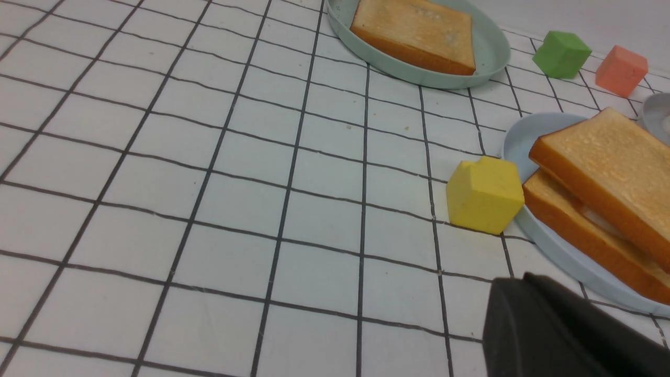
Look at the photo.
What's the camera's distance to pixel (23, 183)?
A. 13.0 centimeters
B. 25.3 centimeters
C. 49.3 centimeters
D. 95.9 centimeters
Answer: B
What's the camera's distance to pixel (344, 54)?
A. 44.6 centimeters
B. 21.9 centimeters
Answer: A
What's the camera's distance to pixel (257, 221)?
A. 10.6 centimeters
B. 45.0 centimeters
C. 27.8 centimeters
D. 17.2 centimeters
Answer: C
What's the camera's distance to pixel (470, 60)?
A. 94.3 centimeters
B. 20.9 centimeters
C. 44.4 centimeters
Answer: C
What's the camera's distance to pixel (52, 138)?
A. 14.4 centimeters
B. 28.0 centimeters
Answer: B
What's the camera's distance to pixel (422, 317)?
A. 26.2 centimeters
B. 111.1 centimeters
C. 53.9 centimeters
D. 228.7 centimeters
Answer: A
